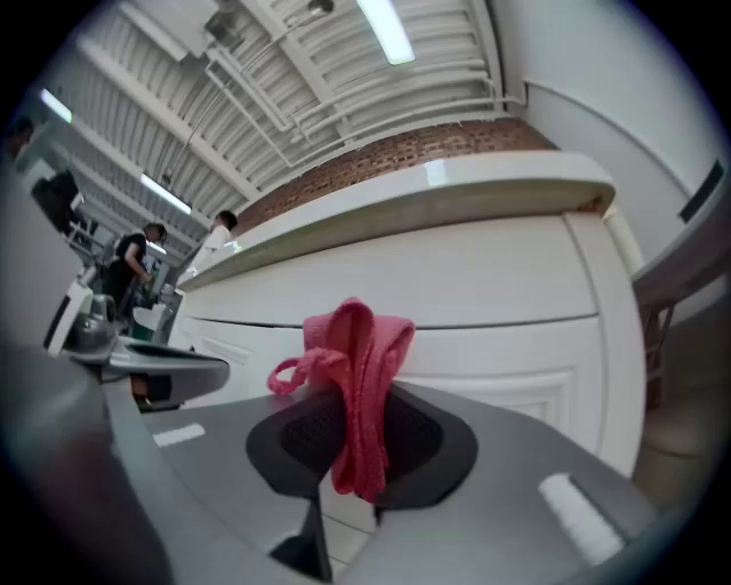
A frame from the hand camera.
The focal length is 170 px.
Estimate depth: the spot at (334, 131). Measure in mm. ~1474 mm
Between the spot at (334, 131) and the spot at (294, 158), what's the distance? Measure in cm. ~60.9 cm
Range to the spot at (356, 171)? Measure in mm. ~1212 mm
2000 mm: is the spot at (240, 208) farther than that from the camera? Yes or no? yes
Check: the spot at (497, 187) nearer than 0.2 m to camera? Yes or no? yes
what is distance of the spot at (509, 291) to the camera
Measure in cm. ~10.0 cm
